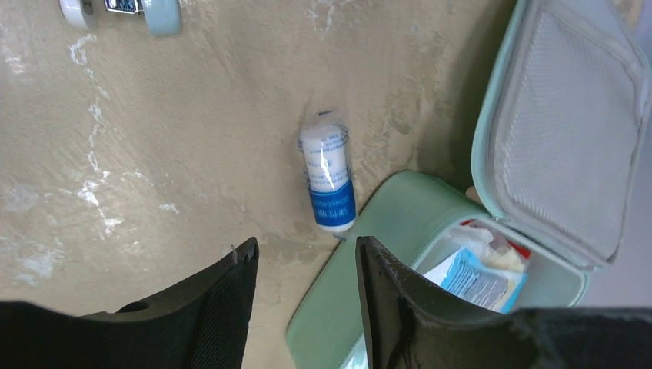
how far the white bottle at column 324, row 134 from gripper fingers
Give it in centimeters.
Roughly 9.6 cm.
